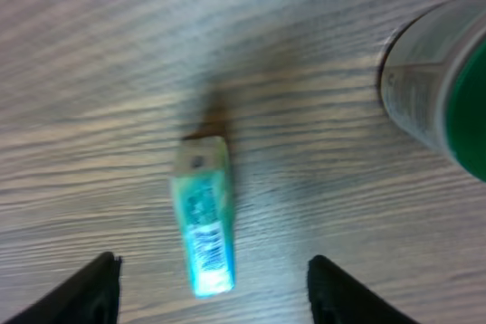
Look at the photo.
If a grayscale depth render shows close things white and distant things black, which would be blacker, the green lid at (x=481, y=104) or the small teal packet at (x=201, y=185)?
the small teal packet
Along the camera's left-right direction, which way would the green lid at (x=481, y=104) have to move to get farther from the small teal packet at (x=201, y=185): left or right?
right
If the green lid at (x=481, y=104) and the small teal packet at (x=201, y=185) were both pushed rightward across the camera's view, which of the small teal packet at (x=201, y=185) or the green lid at (x=481, y=104) would be in the lead?
the green lid
A caption banner slides in from one edge of the photo. From which edge, bottom or top, must it come to cover the small teal packet at (x=201, y=185) before the green lid at (x=481, y=104)?
bottom
Suppose the green lid at (x=481, y=104) and the small teal packet at (x=201, y=185) were aligned directly in front of the lens, one behind the other. Which would be hidden, the green lid at (x=481, y=104) or the small teal packet at (x=201, y=185)?
the small teal packet
